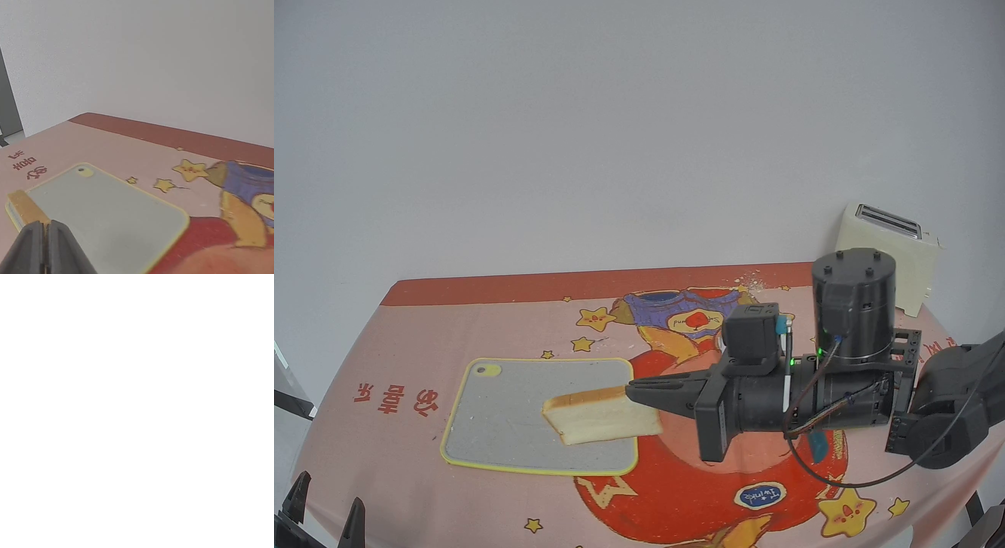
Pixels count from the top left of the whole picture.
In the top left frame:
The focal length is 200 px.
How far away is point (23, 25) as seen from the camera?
83.1 centimetres

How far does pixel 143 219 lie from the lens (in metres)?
0.294

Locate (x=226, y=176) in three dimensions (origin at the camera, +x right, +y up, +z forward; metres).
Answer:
(0.164, -0.069, 0.378)

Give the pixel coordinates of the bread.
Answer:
[31,208]

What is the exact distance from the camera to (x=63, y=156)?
1.557 ft

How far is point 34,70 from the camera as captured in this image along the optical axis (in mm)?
939

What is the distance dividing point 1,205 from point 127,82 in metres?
0.485

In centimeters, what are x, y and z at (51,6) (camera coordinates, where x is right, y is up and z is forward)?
(-29.9, 53.0, 66.1)

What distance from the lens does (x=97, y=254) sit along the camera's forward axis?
0.777ft

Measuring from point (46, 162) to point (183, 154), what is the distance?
316 millimetres

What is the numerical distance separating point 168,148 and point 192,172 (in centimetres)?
10.1

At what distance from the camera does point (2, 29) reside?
99.4 centimetres

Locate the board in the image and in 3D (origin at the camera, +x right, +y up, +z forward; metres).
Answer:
(110, 220), at (-0.034, -0.123, 0.292)

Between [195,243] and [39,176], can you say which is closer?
[195,243]

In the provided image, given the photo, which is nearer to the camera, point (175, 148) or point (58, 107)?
point (175, 148)

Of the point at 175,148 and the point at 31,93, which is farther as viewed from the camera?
the point at 31,93

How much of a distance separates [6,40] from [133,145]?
114.1 cm

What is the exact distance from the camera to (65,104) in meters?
0.874

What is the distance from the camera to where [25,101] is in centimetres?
116.2
